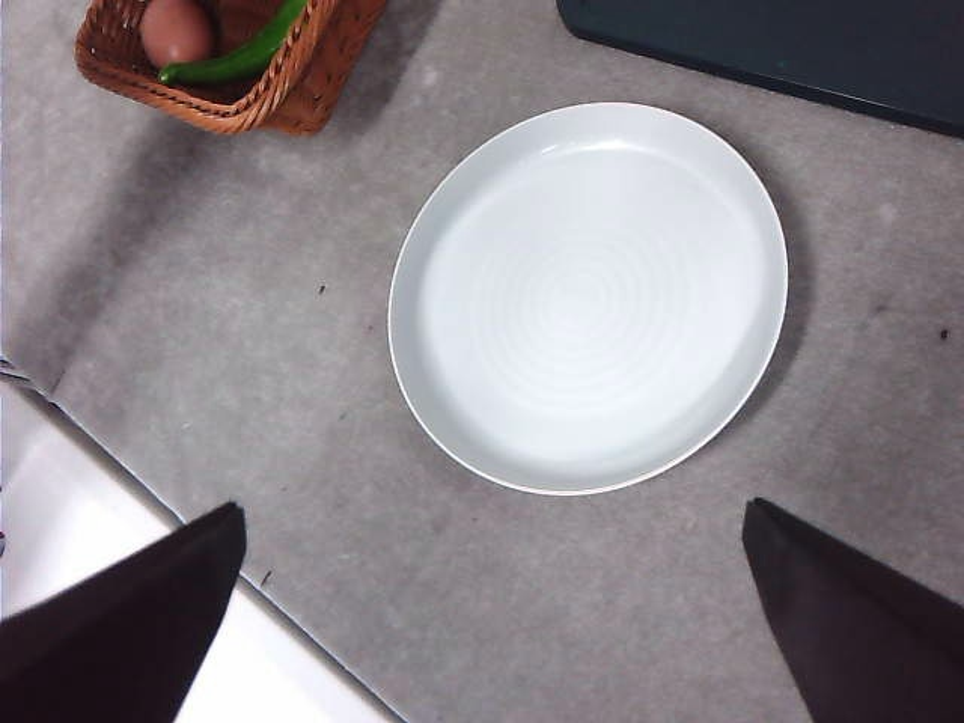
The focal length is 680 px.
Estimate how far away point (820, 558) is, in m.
0.097
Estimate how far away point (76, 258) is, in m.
0.484
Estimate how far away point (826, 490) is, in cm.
26.6
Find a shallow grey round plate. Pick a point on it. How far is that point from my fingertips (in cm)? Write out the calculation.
Where the fingertips would meet: at (499, 522), depth ≈ 12.3 cm
Shallow grey round plate: at (586, 294), depth ≈ 32.0 cm
Ahead = object depth − fingertip depth = 32.0 − 12.3 = 19.7 cm
Right of the fingertips ≈ 4.3 cm
Down from the fingertips ≈ -6.0 cm
Straight-line distance = √(ahead² + right² + down²) = √(19.7² + 4.3² + (-6.0)²) = 21.0 cm
